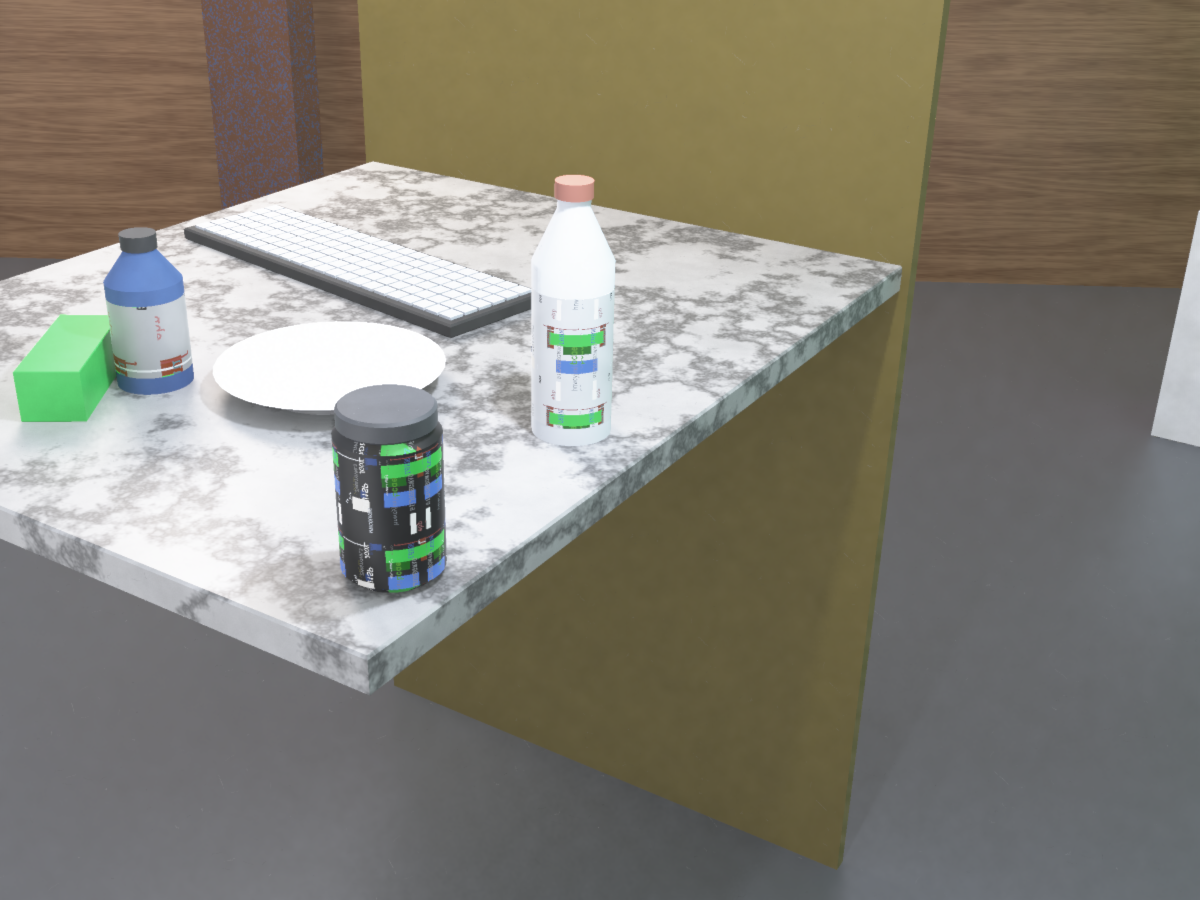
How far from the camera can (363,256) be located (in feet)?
4.91

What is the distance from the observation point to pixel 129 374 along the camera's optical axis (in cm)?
120.1

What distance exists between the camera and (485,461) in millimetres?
1107

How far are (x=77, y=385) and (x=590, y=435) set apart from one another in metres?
0.42

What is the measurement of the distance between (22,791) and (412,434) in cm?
145.4

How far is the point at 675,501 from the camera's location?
1.85 m

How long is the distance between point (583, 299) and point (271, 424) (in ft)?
0.93

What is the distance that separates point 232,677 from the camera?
2.31 m

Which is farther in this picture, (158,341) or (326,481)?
(158,341)

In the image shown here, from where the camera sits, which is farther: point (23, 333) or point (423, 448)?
point (23, 333)

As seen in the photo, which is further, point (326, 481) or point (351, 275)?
point (351, 275)

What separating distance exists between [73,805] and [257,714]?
1.007ft

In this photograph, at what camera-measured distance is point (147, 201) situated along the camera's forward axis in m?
4.08

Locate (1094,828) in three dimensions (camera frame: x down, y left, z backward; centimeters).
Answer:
(54.1, -70.7, -201.9)

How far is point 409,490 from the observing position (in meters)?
0.90

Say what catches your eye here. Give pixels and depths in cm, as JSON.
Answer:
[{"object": "bottle", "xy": [147, 317], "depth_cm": 117.7}, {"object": "keyboard", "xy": [366, 269], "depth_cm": 145.9}]

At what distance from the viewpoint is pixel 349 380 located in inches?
48.55

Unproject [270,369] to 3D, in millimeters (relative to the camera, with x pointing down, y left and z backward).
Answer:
(-71, 291, -1246)
